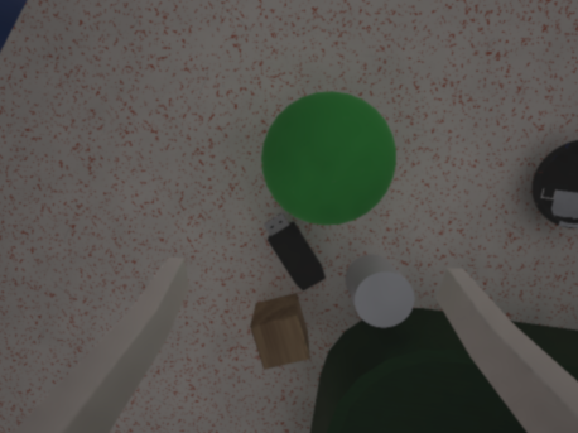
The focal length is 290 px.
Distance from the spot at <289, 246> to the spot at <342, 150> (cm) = 8.4
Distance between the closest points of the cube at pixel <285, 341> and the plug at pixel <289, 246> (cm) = 0.6
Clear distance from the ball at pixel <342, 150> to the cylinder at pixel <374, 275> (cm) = 3.6
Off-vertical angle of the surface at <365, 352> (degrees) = 0
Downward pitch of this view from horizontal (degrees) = 78
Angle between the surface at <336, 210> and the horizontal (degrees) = 41
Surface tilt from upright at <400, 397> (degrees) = 90
